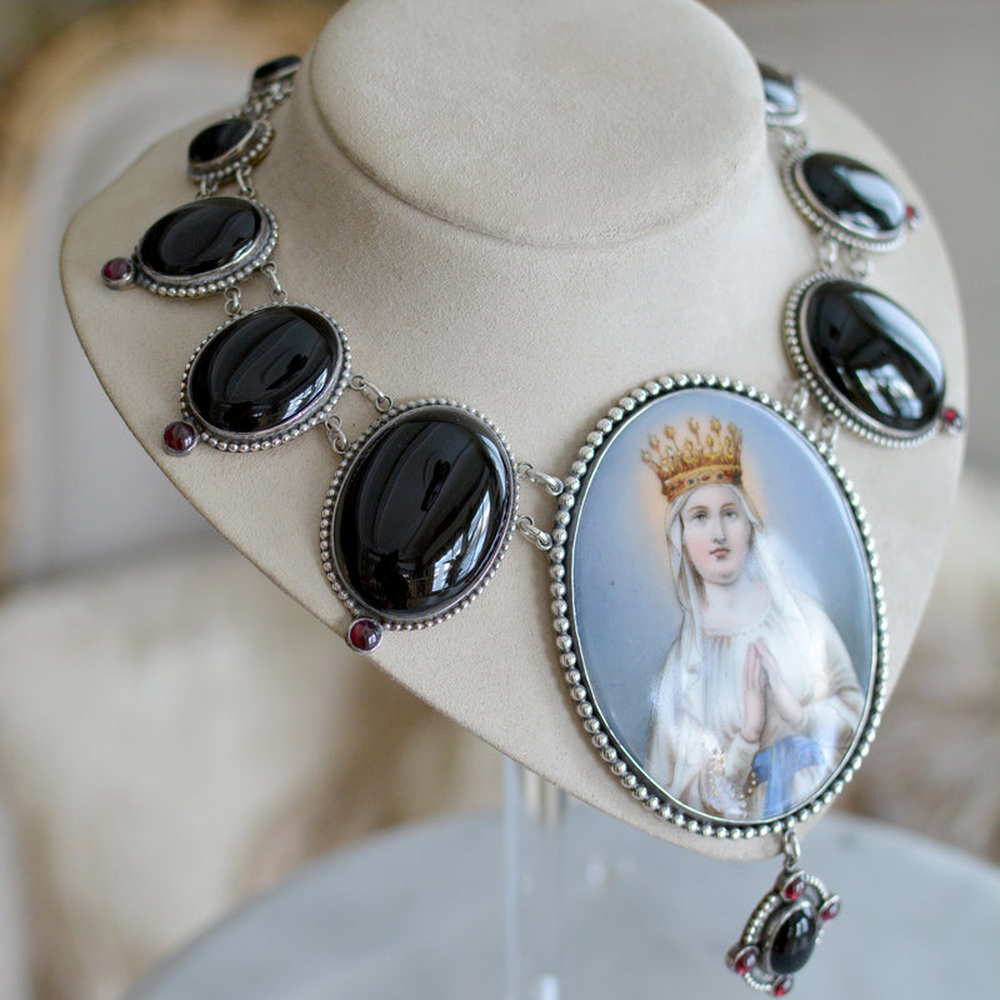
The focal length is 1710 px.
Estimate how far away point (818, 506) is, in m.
0.32
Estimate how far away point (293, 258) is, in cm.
32.4
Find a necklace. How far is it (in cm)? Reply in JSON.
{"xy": [635, 455], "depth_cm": 30.6}
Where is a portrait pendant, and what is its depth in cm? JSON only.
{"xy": [725, 626], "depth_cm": 30.1}
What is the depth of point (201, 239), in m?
0.32
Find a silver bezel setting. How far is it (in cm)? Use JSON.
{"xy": [579, 668], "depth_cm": 29.8}
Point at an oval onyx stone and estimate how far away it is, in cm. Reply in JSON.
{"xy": [424, 511], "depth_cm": 29.6}
